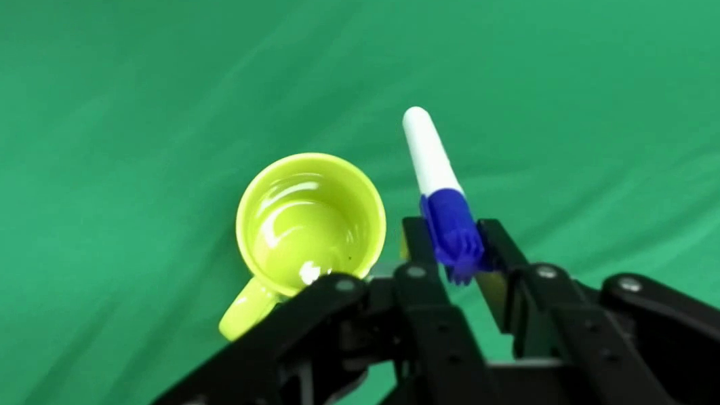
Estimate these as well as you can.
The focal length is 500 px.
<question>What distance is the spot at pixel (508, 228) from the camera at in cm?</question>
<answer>It's roughly 40.7 cm from the lens.</answer>
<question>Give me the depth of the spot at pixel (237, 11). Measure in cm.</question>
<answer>That's 42.1 cm.</answer>
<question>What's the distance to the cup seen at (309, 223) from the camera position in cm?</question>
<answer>Depth: 36.8 cm.</answer>
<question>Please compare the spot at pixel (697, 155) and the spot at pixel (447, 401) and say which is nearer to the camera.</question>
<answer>Looks like the spot at pixel (447, 401).</answer>
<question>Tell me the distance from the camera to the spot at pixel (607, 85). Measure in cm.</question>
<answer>Estimated at 46.0 cm.</answer>
